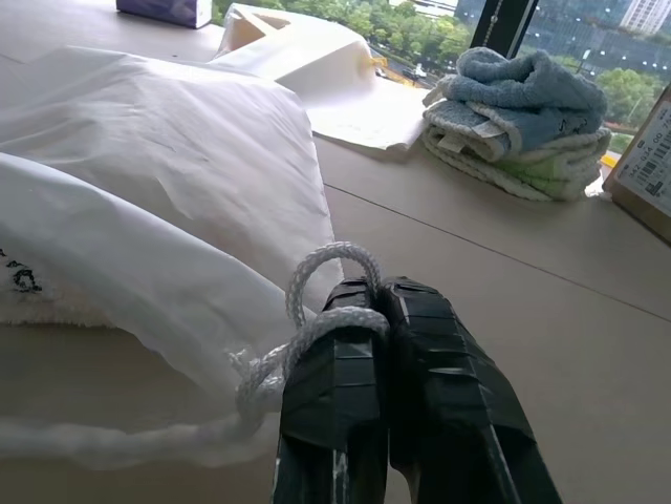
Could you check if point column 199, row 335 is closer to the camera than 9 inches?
yes
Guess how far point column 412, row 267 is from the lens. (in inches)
8.7 inches
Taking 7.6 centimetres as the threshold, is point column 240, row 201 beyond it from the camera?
yes
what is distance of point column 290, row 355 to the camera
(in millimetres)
71 millimetres
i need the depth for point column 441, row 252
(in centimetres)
23.8 centimetres
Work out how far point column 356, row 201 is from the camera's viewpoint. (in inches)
10.5 inches
